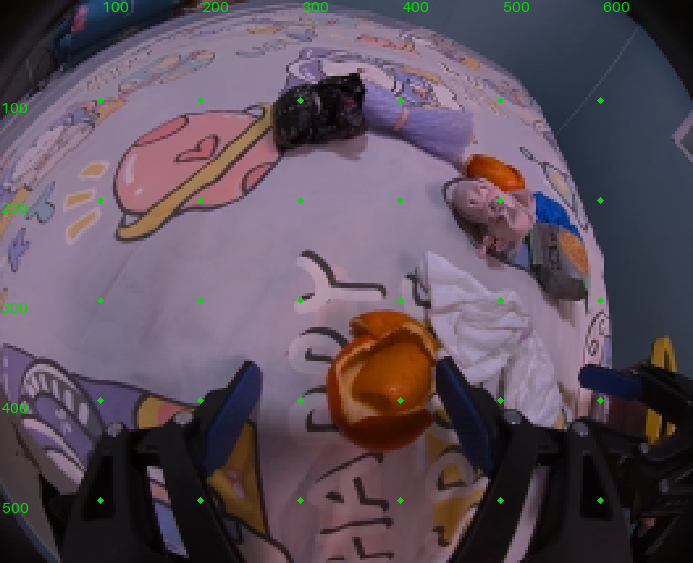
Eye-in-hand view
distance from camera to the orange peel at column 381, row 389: 10 cm
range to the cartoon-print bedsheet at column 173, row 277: 13 cm
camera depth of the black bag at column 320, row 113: 17 cm
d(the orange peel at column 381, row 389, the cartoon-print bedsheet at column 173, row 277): 12 cm
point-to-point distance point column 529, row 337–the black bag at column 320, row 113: 22 cm
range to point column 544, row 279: 18 cm
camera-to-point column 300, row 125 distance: 16 cm
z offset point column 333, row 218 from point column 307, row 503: 7 cm
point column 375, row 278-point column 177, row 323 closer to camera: point column 177, row 323
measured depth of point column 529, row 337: 14 cm
